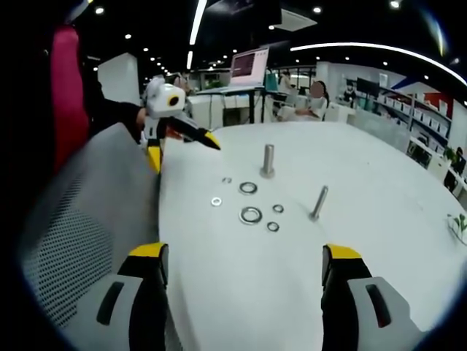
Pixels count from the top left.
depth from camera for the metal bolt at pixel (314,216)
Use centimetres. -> It's 23cm away.
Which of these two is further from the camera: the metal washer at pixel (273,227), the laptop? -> Probably the laptop.
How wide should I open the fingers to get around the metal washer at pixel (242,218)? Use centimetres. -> About 4cm across.
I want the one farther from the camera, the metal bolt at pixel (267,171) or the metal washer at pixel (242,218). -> The metal bolt, by depth.
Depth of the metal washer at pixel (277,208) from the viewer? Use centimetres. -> Close to 25cm.
